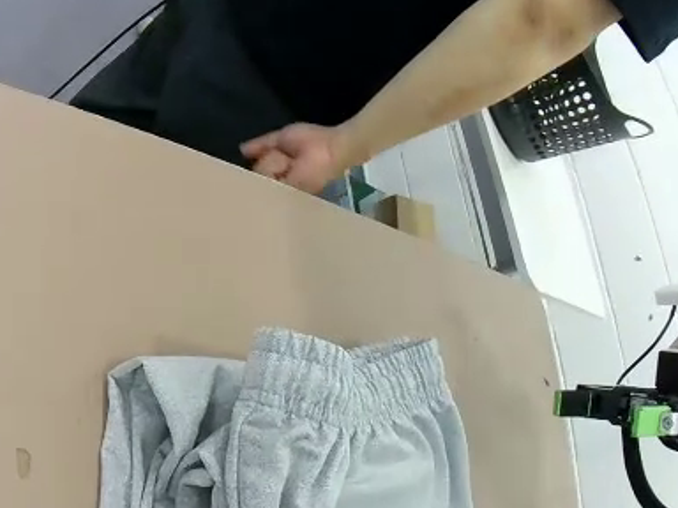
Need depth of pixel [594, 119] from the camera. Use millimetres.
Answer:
Around 989 mm
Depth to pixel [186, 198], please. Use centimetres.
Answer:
Around 37.1 cm
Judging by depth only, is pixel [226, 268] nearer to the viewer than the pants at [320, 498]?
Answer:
Nope
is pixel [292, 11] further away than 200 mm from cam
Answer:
Yep
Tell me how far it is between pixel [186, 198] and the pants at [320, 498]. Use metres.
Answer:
Around 0.194 m
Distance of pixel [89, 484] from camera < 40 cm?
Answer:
Yep
